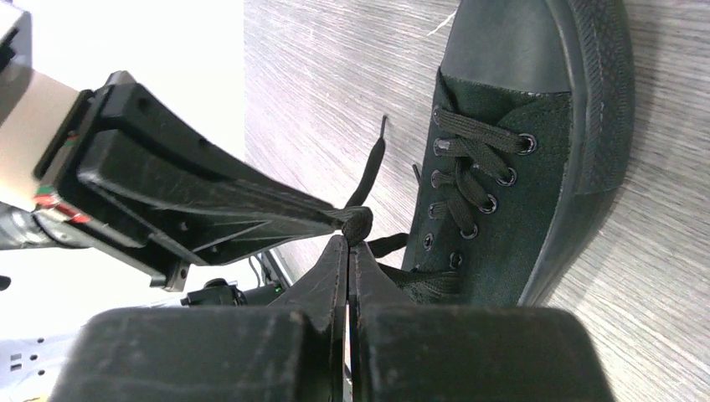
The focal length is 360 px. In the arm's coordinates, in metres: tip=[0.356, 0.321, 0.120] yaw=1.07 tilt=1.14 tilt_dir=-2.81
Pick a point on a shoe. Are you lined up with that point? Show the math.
Shoe: pixel (531, 129)
Spot straight below the gripper: (445, 223)
Offset right in the picture: about 0.034 m
Offset up in the picture: about 0.046 m
Picture right, in the arm's axes = (cos(yaw), sin(yaw)) = (cos(1.07), sin(1.07)) = (0.480, 0.877)
Picture up, in the arm's axes = (-sin(yaw), cos(yaw)) = (-0.877, 0.480)
Move = offset right * picture right + offset up * picture up = 0.034 * (0.480, 0.877) + 0.046 * (-0.877, 0.480) = (-0.024, 0.052) m
Target = tip + move = (0.356, 0.321) + (-0.024, 0.052) = (0.332, 0.373) m
Length of the move = sqrt((-0.024)^2 + 0.052^2) = 0.057 m
Lined up (within 0.02 m)? 0.057 >= 0.02, so no
